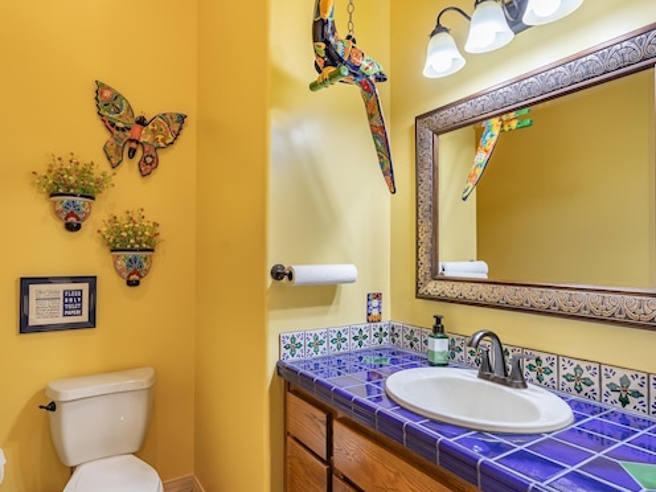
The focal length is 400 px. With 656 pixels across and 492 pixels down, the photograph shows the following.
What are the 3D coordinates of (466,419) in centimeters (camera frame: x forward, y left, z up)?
(94, -32, -40)

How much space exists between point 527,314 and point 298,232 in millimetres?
833

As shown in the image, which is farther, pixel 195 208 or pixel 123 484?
pixel 195 208

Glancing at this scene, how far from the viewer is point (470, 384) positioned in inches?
49.8

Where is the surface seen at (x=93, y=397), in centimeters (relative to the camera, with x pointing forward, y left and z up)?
(177, 106, -68)

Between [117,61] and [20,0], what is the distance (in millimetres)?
438

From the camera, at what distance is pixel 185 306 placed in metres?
2.21

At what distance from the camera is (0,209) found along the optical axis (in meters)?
1.77

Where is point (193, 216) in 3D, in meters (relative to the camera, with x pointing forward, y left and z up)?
(2.24, 0.76, 0.17)

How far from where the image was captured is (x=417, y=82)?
1692 millimetres

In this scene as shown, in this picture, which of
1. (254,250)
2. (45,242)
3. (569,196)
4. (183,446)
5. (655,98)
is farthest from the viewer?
(183,446)

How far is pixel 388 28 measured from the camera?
1.83 metres

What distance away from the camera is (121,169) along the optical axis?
2.05m

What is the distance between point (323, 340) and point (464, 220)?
0.71 m

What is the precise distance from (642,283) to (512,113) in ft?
2.13

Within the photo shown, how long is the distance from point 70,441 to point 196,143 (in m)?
1.57

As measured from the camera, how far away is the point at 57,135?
1902 millimetres

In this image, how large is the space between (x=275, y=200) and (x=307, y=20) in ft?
2.39

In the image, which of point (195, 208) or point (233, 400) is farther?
point (195, 208)

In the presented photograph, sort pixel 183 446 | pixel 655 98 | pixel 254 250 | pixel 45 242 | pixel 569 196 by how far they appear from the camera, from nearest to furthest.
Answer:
pixel 655 98, pixel 569 196, pixel 254 250, pixel 45 242, pixel 183 446

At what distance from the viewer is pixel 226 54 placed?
1858mm

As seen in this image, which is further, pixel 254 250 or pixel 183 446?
pixel 183 446

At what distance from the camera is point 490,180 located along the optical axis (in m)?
1.44
